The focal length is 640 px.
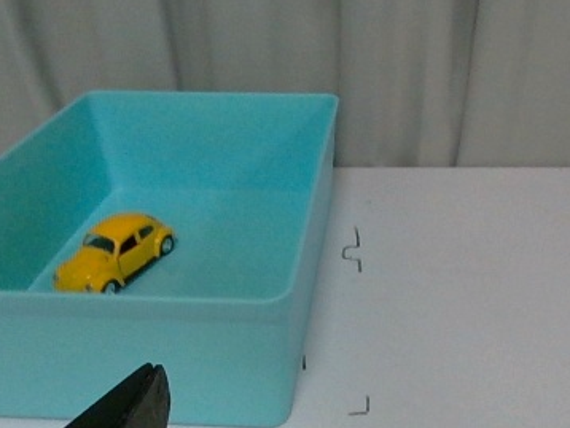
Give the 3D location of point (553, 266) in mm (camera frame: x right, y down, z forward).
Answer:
(228, 45, 518)

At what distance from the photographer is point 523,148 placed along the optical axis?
605 mm

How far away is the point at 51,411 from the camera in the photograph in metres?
0.391

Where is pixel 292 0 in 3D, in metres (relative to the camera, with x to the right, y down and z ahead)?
(0.008, -0.187, 0.566)

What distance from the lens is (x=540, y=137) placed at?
0.598m

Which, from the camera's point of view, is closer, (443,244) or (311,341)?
(311,341)

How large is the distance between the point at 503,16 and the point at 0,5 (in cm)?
43.9

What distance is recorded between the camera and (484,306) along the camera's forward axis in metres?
0.475

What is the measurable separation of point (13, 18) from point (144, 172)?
17.1 centimetres

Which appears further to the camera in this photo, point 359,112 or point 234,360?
point 359,112

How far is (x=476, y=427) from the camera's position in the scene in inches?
14.74

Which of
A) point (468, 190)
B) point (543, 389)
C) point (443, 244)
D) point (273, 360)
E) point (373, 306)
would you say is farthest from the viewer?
point (468, 190)

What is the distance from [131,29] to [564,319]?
1.452 feet

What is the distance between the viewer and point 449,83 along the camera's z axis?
58.3 cm

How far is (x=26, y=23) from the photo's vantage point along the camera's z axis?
0.589m

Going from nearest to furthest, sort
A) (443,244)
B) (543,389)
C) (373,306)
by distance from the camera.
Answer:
(543,389)
(373,306)
(443,244)

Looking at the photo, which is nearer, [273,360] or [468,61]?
[273,360]

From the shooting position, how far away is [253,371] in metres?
0.355

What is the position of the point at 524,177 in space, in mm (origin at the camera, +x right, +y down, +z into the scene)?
(252, -39, 648)

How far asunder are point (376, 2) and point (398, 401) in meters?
0.338

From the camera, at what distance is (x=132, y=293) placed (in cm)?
50.6

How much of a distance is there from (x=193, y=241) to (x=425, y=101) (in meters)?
0.250

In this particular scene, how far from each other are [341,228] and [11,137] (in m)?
0.328
